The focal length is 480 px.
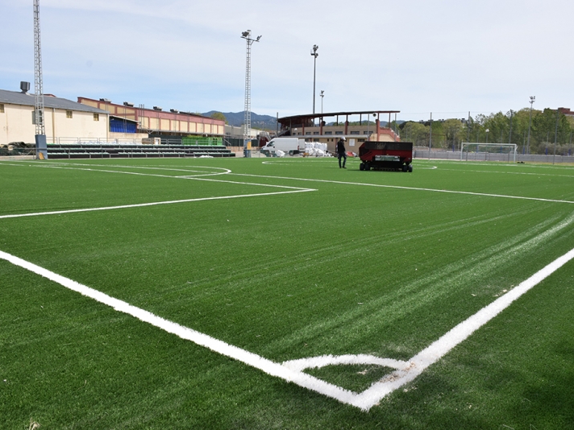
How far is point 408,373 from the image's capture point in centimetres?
264

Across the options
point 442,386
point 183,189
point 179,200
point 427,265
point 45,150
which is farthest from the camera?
point 45,150

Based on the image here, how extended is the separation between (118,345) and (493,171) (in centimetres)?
2593

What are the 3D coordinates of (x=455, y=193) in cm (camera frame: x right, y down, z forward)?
(422, -54, 1219)

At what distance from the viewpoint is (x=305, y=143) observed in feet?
218

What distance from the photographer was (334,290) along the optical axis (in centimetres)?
401

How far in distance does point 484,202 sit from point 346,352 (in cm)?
843

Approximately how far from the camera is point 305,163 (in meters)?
33.5

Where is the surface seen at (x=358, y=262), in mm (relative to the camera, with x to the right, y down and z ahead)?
(720, 485, 4893)

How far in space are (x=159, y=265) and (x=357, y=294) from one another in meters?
1.95

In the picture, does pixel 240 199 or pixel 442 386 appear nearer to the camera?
pixel 442 386

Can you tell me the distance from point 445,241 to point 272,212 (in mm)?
3102

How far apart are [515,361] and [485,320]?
644mm

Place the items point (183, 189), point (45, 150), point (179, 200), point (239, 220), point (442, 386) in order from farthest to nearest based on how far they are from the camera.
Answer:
point (45, 150)
point (183, 189)
point (179, 200)
point (239, 220)
point (442, 386)

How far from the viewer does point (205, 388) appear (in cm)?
242

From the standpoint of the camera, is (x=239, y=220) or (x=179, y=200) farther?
(x=179, y=200)

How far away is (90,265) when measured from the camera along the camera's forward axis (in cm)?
461

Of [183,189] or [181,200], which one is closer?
[181,200]

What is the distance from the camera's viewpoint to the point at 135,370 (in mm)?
2581

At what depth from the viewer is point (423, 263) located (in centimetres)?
494

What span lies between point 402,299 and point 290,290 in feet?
2.94

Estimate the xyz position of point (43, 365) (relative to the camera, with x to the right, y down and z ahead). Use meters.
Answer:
(-1.32, 0.81, 2.61)

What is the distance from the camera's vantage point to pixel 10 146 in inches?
1581
